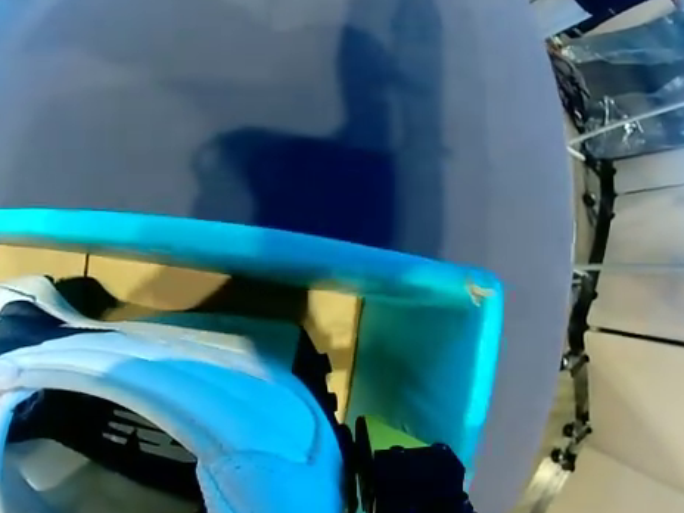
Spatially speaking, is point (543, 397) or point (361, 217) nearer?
point (361, 217)

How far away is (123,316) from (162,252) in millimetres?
153

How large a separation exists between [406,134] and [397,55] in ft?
0.306

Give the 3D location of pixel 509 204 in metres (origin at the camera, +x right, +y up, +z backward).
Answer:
(0.156, 0.053, -0.260)

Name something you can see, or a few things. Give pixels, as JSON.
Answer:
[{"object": "white heel collar", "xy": [258, 451]}]

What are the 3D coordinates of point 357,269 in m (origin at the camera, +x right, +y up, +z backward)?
(0.004, -0.003, -0.082)

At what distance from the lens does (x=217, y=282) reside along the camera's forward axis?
0.650ft

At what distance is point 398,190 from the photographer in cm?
23.7

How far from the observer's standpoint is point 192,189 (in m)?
0.205

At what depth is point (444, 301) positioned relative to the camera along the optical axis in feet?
0.333

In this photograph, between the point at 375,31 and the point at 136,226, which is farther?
the point at 375,31

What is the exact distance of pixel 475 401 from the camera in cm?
8.4

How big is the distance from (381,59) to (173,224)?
26.0 cm

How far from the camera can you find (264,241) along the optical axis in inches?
3.03

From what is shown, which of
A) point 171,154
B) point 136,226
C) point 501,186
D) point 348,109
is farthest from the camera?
point 501,186

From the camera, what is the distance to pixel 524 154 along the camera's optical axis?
0.272 m

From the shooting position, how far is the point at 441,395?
99mm

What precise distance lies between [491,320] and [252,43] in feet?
0.926
